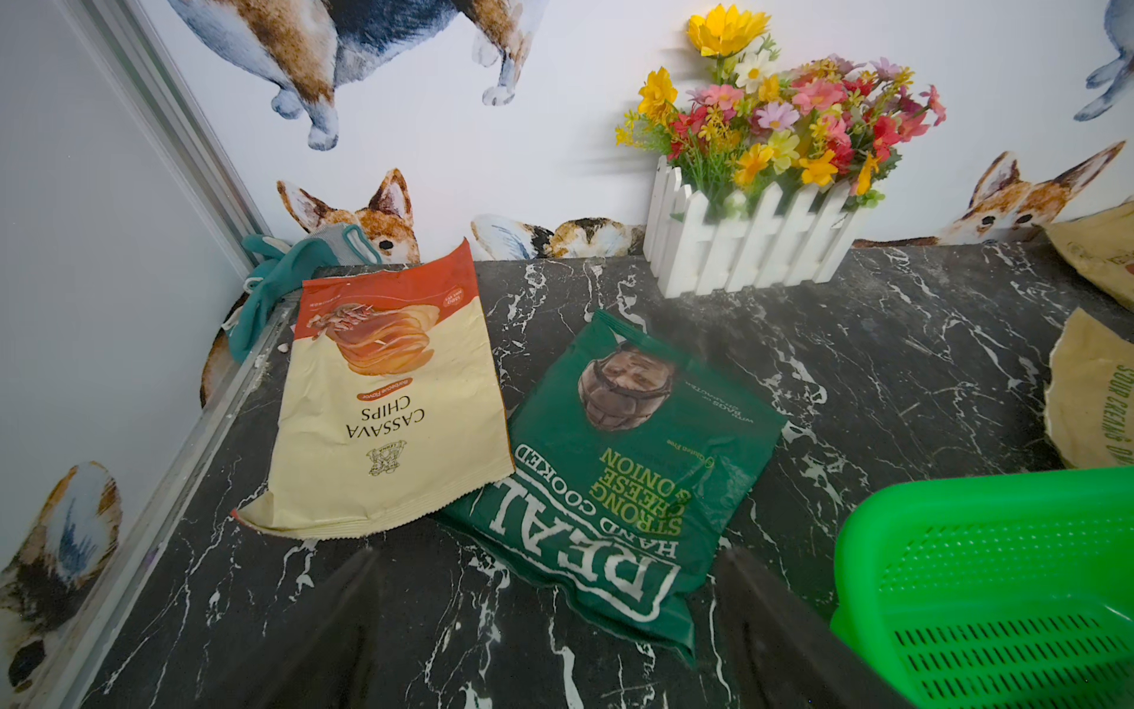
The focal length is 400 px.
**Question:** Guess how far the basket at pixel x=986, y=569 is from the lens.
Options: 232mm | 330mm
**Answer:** 232mm

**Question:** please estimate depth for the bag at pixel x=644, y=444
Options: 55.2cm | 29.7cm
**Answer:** 29.7cm

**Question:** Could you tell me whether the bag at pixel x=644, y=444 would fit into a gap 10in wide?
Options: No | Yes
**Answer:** Yes

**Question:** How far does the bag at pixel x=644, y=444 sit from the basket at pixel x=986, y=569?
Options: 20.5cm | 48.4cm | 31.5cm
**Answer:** 20.5cm

